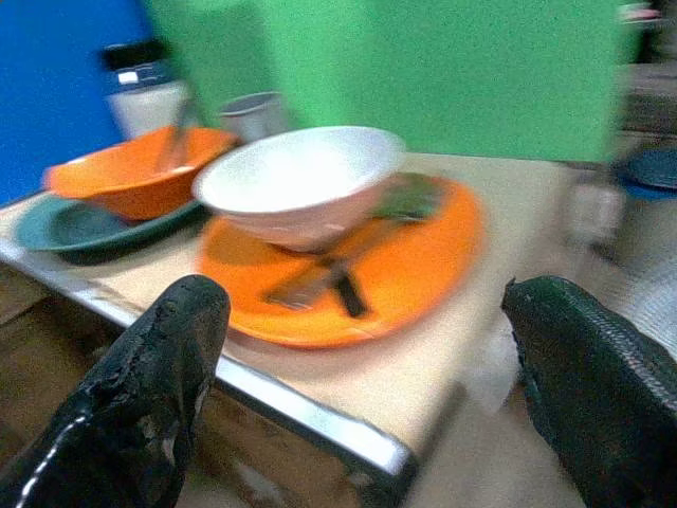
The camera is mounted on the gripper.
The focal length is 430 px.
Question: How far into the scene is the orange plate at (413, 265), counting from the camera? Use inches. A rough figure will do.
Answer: 12 in or so.

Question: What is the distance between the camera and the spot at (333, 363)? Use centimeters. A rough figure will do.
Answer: That's 24 cm.

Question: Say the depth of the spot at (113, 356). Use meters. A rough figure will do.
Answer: Somewhere near 0.07 m.

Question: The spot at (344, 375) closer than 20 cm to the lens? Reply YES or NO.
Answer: NO.

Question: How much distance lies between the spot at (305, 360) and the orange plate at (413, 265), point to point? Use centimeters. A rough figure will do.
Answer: Approximately 10 cm.

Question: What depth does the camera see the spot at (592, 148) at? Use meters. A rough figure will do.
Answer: Approximately 0.38 m.

